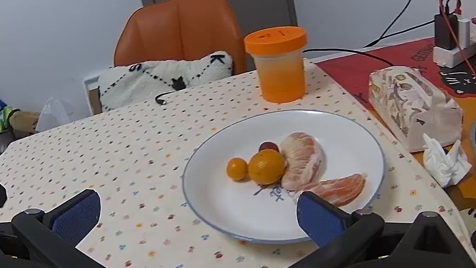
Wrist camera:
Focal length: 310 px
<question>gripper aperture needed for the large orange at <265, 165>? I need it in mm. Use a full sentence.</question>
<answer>The real-world width of the large orange at <265, 165> is close to 38 mm.</answer>
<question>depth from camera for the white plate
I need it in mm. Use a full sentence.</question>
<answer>Along the camera's viewing axis, the white plate is 293 mm out.</answer>
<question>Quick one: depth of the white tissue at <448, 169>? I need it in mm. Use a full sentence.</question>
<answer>Measured from the camera, the white tissue at <448, 169> is 217 mm away.</answer>
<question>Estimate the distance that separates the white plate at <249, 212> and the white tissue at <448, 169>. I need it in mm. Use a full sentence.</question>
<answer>Measured in 3D, the distance from the white plate at <249, 212> to the white tissue at <448, 169> is 206 mm.</answer>
